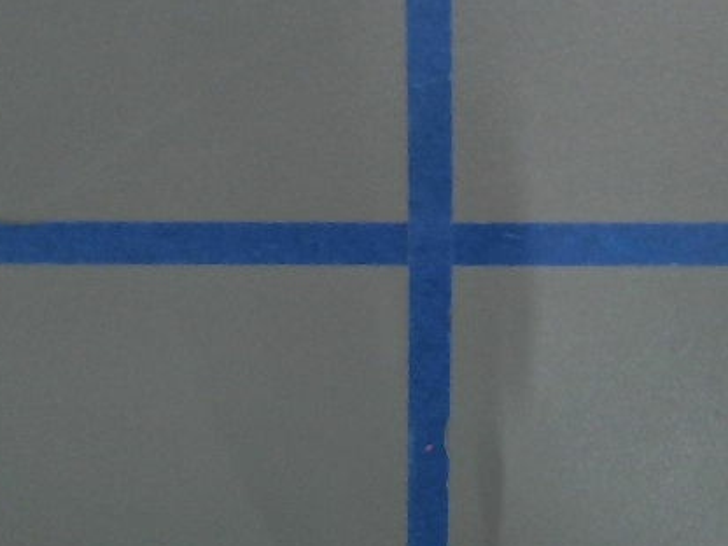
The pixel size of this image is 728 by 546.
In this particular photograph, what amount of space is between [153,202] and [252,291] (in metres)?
0.03

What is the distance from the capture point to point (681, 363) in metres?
0.19

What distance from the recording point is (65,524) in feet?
0.67

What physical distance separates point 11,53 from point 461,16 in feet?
0.33

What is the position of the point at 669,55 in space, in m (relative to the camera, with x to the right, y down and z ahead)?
(0.068, -0.049, 0.177)

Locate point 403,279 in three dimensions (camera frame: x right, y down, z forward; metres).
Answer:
(0.009, 0.001, 0.188)

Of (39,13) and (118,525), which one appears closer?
(39,13)

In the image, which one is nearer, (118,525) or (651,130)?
(651,130)

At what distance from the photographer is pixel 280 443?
0.645 feet

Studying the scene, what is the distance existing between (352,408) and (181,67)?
0.290 ft

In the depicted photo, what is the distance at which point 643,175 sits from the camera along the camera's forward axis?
182 millimetres

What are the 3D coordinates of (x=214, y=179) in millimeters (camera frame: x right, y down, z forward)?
(-34, -22, 187)

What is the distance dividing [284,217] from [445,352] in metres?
0.05

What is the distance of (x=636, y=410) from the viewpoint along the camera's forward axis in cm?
19.1

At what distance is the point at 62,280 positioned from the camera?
0.632 feet

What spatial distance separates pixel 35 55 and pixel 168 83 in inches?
1.20

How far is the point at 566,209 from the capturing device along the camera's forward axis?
18.4 cm

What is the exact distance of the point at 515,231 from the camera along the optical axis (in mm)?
185

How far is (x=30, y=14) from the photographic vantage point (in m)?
0.18
